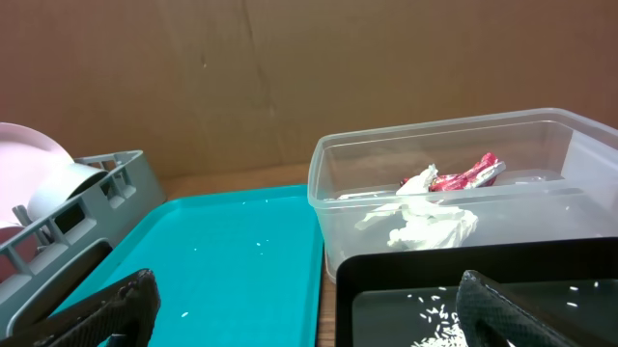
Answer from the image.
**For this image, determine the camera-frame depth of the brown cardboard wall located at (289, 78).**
about 574 mm

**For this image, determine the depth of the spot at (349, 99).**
about 580 mm

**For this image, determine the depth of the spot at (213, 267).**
about 394 mm

